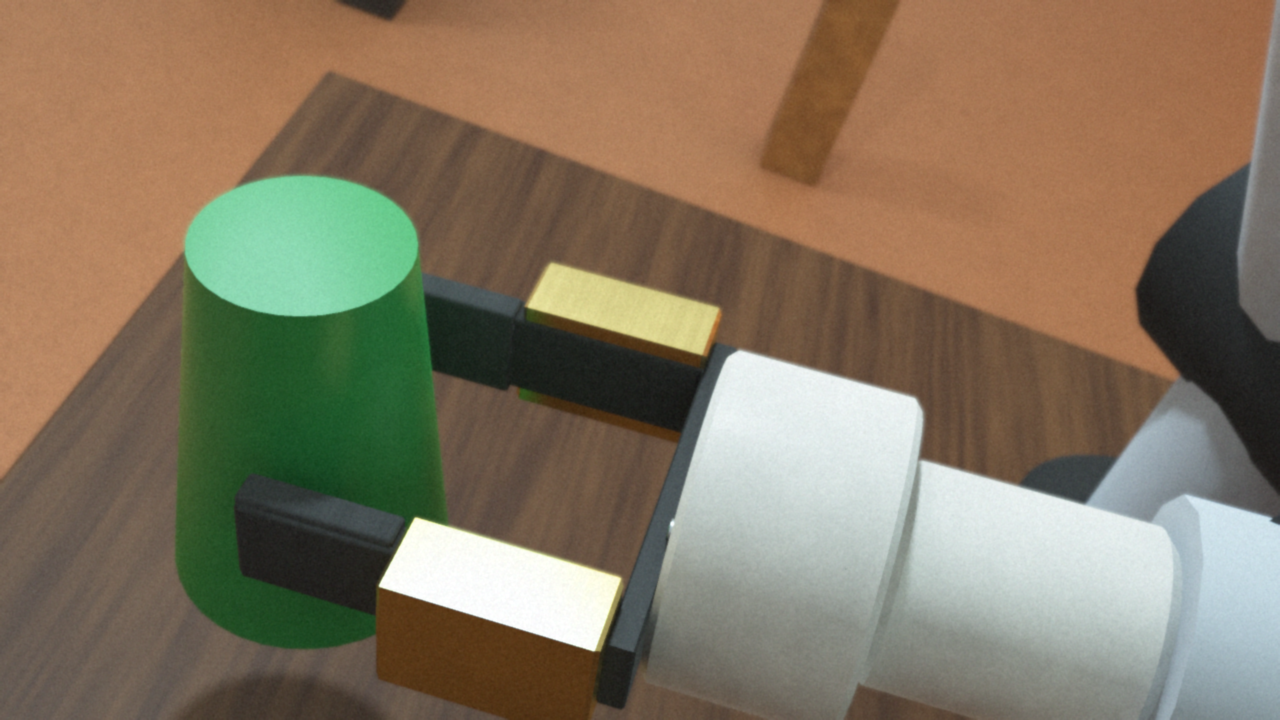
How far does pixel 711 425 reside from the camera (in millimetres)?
280

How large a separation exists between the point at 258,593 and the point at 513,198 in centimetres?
31.5

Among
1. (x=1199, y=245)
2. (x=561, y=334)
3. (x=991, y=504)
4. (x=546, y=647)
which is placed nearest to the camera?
(x=546, y=647)

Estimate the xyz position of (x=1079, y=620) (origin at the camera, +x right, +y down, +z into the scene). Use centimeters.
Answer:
(8.5, 5.1, 27.7)

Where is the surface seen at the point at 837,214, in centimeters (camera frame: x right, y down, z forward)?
(26.6, -19.6, 192.1)

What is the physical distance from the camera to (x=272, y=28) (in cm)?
183.8

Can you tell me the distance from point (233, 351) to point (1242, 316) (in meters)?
0.29

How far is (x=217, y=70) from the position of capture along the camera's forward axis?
172.7 cm

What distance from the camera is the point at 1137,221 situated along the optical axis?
2182mm

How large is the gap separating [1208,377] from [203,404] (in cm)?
29.7

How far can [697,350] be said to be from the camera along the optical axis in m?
0.33

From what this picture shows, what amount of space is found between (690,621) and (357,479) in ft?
0.26

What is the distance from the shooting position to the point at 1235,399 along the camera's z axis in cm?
42.3

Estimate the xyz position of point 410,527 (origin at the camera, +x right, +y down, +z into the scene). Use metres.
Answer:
(-0.045, 0.033, 0.278)

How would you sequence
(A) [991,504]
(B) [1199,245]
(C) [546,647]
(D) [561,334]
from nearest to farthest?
(C) [546,647], (A) [991,504], (D) [561,334], (B) [1199,245]

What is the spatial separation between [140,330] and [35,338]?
91.3 centimetres

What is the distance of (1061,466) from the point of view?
1.710ft

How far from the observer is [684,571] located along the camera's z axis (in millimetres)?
274

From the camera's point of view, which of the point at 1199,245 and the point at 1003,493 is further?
the point at 1199,245

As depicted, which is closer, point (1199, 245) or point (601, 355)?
point (601, 355)

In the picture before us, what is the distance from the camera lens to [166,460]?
1.447ft

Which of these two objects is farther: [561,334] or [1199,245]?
[1199,245]

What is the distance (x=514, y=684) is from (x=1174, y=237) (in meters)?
0.27
